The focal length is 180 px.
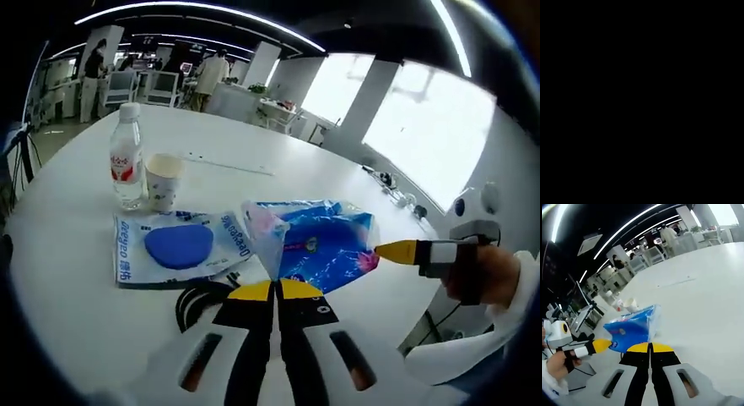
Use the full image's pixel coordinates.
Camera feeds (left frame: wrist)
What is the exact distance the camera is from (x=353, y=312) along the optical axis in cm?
25.6

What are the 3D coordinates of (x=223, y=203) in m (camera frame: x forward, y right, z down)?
(0.361, -0.107, 0.005)

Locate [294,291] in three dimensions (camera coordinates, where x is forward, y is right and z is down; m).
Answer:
(0.094, 0.011, 0.052)

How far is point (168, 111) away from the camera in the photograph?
27.60 inches

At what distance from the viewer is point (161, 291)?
6.75 inches

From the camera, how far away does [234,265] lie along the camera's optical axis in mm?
256

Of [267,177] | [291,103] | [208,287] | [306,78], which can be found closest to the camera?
[208,287]

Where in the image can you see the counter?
[76, 280]

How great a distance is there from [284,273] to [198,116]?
3.041ft

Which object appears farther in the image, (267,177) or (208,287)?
(267,177)

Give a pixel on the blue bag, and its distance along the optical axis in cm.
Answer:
(325, 245), 15.1 cm

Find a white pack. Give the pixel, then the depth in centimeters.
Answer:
(172, 250), 21.5 centimeters

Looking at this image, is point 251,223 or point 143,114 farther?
point 143,114

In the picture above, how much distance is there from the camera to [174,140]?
1.622 feet

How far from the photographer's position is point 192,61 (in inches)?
85.98

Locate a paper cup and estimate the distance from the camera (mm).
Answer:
(163, 180), 228 mm

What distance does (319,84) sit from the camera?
142.33 inches

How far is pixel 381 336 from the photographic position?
21.9cm

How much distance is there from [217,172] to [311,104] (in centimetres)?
420.7

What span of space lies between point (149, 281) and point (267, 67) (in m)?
6.23

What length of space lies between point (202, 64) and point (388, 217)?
9.594 feet

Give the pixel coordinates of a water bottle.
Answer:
(127,165)
